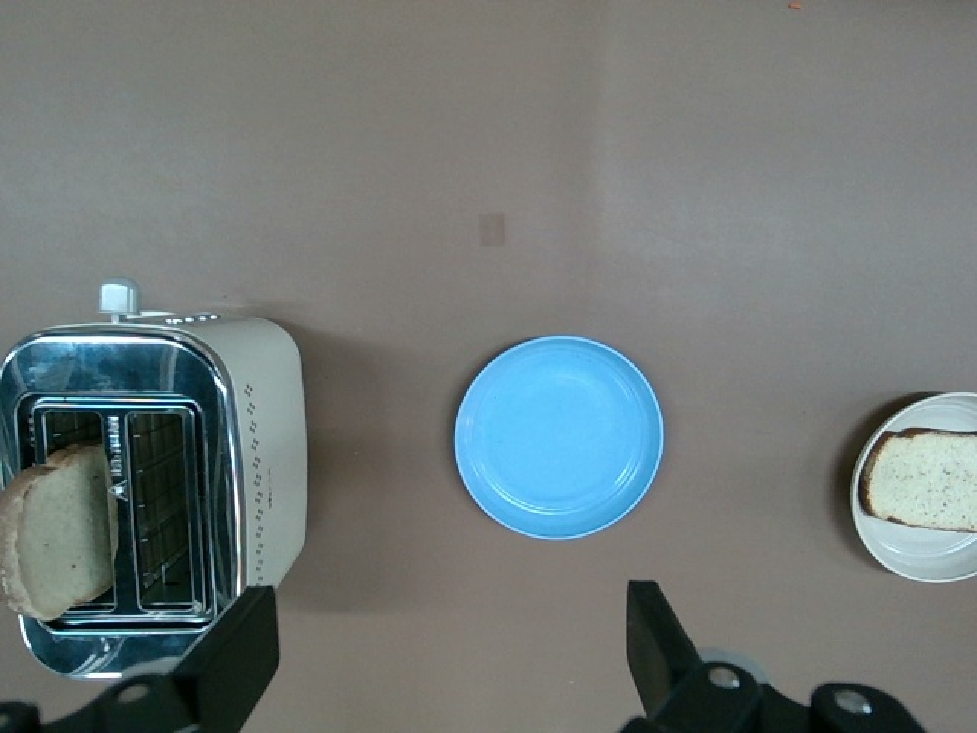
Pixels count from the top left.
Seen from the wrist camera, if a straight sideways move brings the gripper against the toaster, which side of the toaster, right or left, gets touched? right
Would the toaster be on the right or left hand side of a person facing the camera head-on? right
